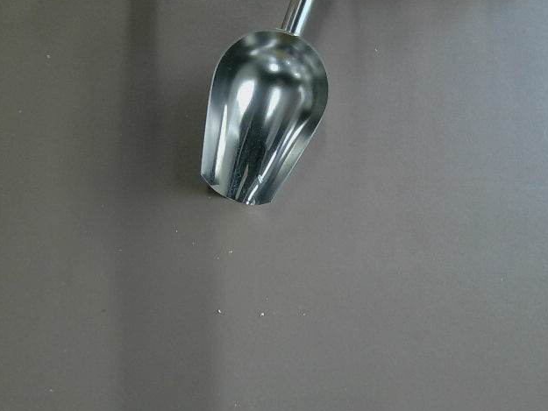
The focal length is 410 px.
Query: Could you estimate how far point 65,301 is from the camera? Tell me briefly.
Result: Around 37.5 cm.
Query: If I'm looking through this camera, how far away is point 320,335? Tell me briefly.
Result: Approximately 37.4 cm.
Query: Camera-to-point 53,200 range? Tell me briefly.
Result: Roughly 37.5 cm.
